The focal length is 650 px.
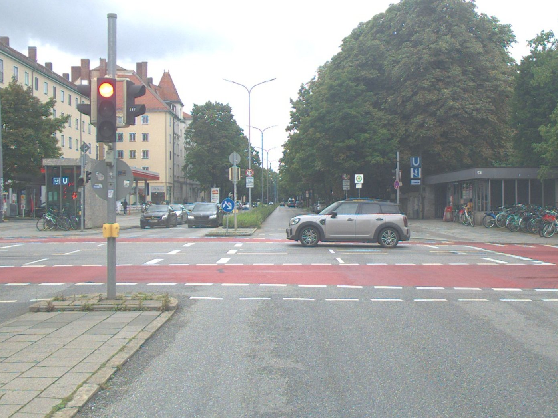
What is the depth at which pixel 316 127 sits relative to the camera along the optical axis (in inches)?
1867

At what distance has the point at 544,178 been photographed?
34.7 m

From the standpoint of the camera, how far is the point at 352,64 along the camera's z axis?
167 feet

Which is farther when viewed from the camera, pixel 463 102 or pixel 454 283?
pixel 463 102

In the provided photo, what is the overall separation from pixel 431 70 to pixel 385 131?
5264mm

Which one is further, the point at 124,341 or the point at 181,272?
the point at 181,272

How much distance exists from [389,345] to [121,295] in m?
4.52

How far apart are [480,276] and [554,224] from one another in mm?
15653

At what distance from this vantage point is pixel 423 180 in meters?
47.1

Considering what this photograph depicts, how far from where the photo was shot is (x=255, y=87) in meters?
49.9

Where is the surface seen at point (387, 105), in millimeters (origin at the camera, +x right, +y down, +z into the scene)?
(8246, -7428, 48421)

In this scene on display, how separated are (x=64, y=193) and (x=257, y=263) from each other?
2411 cm

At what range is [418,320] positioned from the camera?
8.50 metres

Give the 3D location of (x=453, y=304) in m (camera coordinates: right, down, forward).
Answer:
(2.66, 1.39, 9.79)

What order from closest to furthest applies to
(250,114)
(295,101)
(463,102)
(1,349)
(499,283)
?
1. (1,349)
2. (499,283)
3. (463,102)
4. (250,114)
5. (295,101)

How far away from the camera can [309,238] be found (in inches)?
866

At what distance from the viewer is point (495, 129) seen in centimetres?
4708

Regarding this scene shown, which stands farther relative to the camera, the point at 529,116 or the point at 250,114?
the point at 250,114

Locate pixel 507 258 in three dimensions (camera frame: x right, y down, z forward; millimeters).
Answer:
(6258, 1288, 17534)

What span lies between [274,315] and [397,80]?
139ft

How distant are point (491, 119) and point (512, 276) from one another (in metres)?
34.9

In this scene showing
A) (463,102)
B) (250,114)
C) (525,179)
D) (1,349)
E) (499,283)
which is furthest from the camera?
(250,114)

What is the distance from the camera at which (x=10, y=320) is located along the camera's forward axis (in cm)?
855
